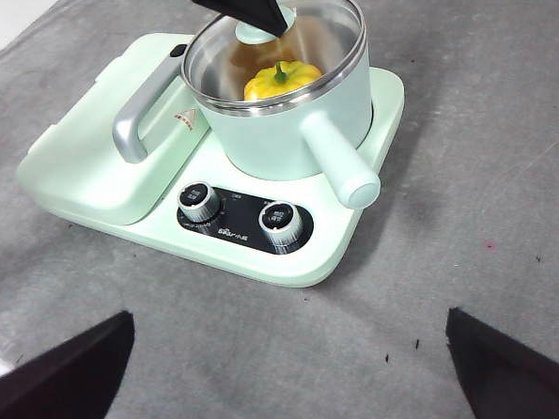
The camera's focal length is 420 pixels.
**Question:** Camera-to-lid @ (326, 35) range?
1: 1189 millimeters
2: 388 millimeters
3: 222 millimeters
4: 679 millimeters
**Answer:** 2: 388 millimeters

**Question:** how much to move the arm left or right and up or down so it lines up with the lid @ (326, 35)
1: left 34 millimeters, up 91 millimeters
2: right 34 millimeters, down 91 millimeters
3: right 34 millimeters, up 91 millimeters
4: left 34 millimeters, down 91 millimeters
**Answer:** 3: right 34 millimeters, up 91 millimeters

